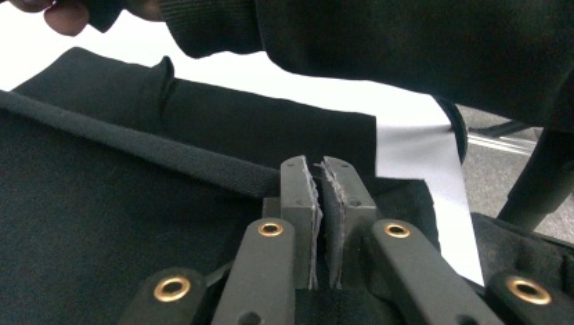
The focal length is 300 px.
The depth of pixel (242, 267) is 6.0 centimeters.
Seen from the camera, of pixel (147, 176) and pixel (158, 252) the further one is pixel (147, 176).
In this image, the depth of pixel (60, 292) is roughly 15.8 centimeters.
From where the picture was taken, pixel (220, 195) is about 19.4 centimeters away.
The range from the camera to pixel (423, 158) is 24.6 centimeters.
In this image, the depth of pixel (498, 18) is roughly 13.3 centimeters.
